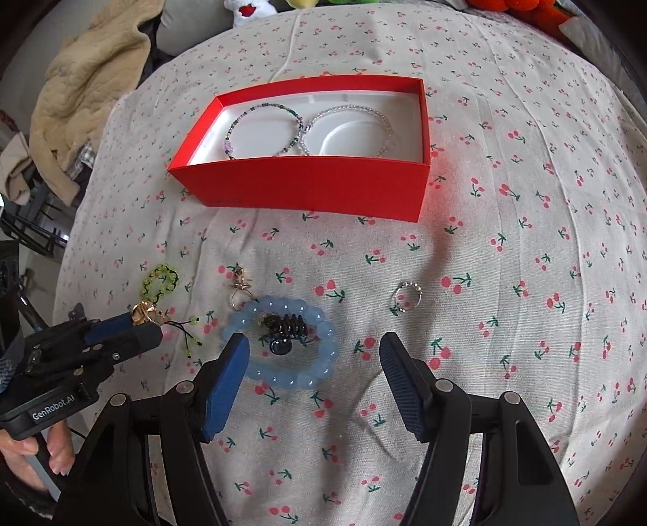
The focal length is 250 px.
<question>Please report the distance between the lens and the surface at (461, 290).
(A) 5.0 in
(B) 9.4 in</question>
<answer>A</answer>
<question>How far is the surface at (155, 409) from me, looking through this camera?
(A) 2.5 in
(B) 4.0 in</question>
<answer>A</answer>
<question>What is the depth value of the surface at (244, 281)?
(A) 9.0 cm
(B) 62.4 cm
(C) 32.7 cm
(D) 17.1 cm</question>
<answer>D</answer>
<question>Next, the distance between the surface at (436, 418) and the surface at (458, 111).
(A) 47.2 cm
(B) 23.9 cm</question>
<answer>B</answer>
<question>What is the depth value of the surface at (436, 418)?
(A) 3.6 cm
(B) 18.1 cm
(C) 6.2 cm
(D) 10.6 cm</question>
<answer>C</answer>
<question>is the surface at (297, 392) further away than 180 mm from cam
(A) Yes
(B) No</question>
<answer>B</answer>
